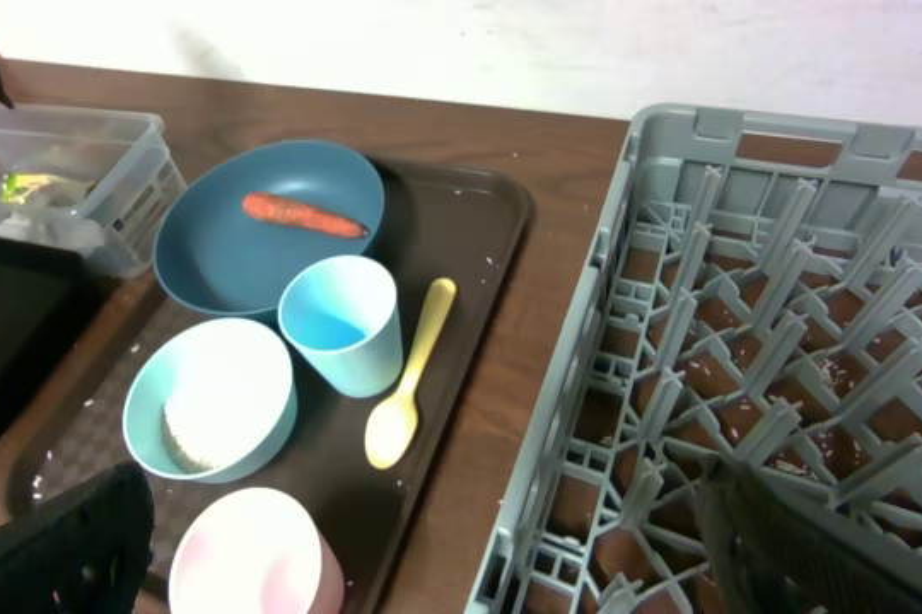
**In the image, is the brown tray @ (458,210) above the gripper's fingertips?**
Yes.

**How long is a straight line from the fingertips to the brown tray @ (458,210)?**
Approximately 428 millimeters.

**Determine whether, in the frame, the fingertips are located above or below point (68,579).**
Above.

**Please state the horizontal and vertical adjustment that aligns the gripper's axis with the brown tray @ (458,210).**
38 millimeters to the right; 60 millimeters down.

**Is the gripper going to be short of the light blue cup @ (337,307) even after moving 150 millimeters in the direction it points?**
Yes.

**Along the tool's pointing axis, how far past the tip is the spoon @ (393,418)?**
Approximately 244 millimeters.

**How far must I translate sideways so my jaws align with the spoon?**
15 millimeters to the left.

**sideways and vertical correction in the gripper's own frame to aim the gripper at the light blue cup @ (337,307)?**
56 millimeters to the left; 94 millimeters down.

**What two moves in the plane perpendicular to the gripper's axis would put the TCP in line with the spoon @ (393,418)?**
15 millimeters to the left; 160 millimeters down.

